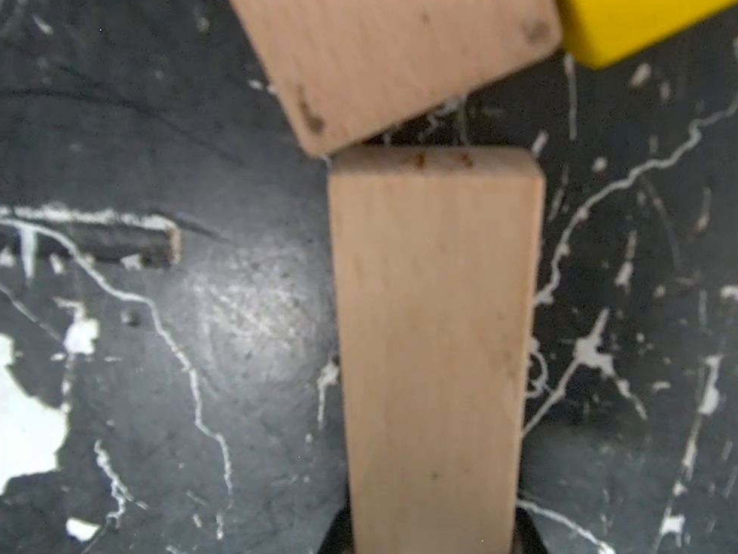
Q: So how far away from us is the point at (613, 191) in this picture?
A: From the lens, the point at (613, 191) is about 67 mm away.
Q: Checking: how far is the point at (407, 503) from my camera right now?
A: The point at (407, 503) appears at a camera distance of 78 mm.
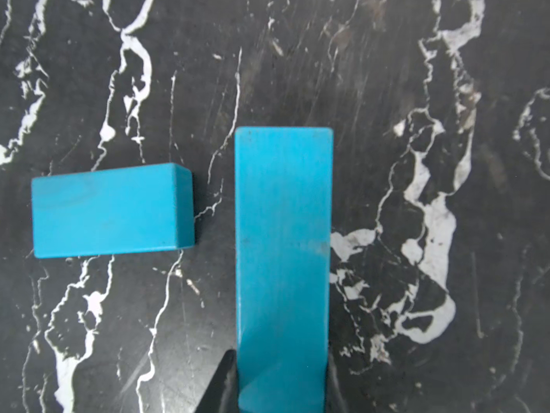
Q: So how far away from us is the point at (496, 222) in this picture?
A: From the lens, the point at (496, 222) is about 90 mm away.
Q: Checking: how far is the point at (319, 336) from my camera right now?
A: The point at (319, 336) appears at a camera distance of 75 mm.
